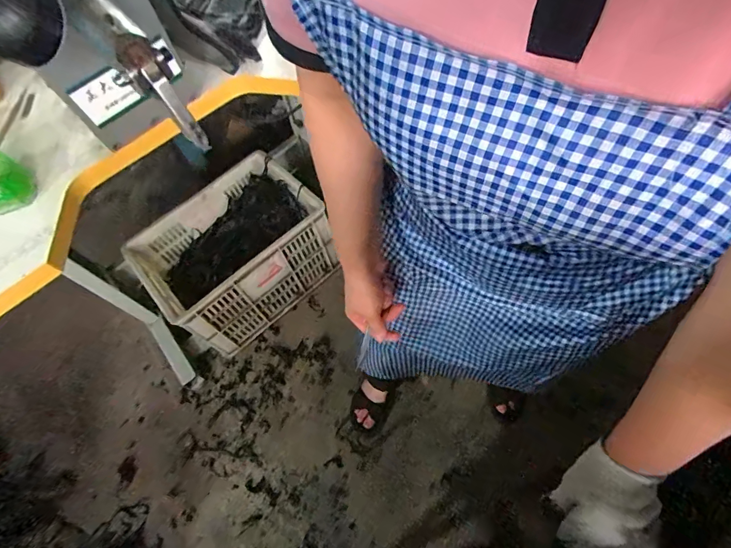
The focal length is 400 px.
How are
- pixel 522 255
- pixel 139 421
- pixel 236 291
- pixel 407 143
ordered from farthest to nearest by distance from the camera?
pixel 139 421, pixel 236 291, pixel 522 255, pixel 407 143

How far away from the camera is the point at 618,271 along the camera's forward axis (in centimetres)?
39.6

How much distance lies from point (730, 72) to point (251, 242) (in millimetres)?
1337

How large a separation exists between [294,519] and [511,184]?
3.840 ft

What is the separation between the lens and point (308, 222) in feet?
3.73

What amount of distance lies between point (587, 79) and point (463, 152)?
0.226 feet

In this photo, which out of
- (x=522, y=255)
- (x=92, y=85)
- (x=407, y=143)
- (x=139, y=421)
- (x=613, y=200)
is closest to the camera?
(x=613, y=200)

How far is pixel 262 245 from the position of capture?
1410 mm

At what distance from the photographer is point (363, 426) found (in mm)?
1174

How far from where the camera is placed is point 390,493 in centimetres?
110.2

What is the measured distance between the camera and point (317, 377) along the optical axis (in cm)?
128.1

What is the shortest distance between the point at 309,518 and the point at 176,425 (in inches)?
20.61

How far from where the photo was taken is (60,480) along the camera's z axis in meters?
1.18

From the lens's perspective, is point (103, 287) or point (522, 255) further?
point (103, 287)

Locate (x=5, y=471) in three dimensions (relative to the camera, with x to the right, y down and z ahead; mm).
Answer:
(-1039, 572, 1147)

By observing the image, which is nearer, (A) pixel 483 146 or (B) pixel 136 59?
(A) pixel 483 146

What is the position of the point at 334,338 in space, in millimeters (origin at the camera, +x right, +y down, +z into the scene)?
(-103, 216, 1325)

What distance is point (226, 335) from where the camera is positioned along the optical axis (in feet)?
4.00

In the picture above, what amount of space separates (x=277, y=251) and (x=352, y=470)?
2.170 feet

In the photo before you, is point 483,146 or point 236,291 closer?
point 483,146

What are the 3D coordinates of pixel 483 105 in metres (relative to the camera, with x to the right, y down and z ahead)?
(0.062, -0.089, 0.209)

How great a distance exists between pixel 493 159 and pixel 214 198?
121.5cm

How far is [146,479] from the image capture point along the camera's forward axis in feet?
3.95
